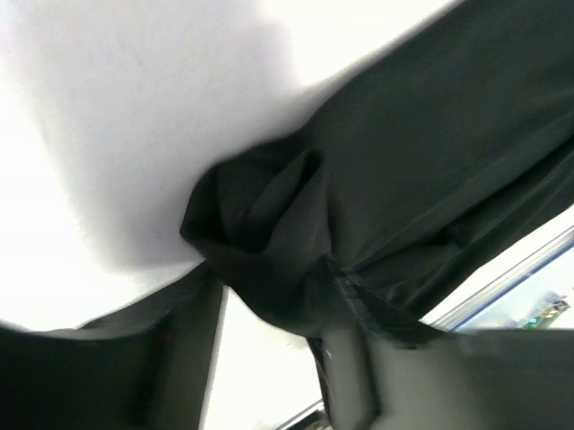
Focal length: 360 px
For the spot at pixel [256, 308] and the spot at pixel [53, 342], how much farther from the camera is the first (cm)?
Roughly 10.4 centimetres farther from the camera.
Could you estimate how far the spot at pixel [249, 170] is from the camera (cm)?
12.0 centimetres, roughly.
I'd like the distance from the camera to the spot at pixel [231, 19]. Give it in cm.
Around 9.0 centimetres.
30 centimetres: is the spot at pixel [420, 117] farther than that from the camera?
Nope
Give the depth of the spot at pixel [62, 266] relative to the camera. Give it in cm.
It's roughly 11.5 centimetres from the lens.
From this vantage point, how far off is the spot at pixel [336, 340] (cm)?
It's 10.4 centimetres away.
